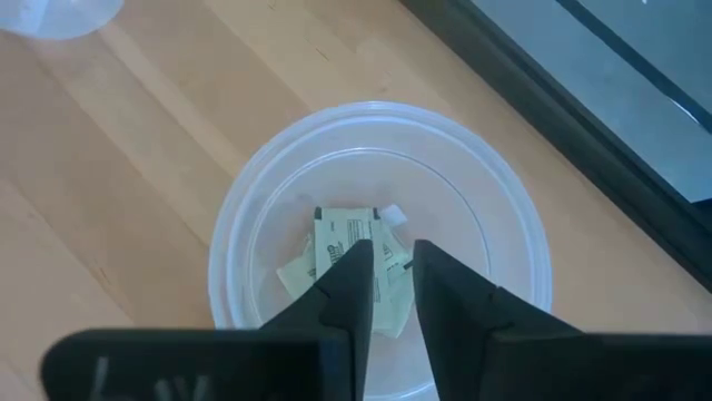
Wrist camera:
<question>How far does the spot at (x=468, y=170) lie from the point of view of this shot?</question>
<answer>About 13.1cm.</answer>
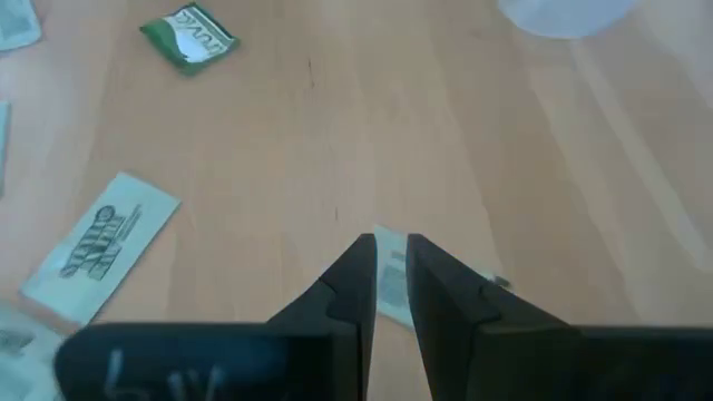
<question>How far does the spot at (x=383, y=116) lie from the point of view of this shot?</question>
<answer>About 18.9cm.</answer>
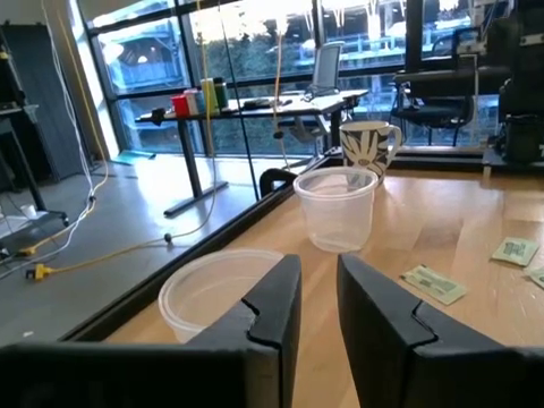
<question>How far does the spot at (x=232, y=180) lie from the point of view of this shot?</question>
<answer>About 361.6cm.</answer>
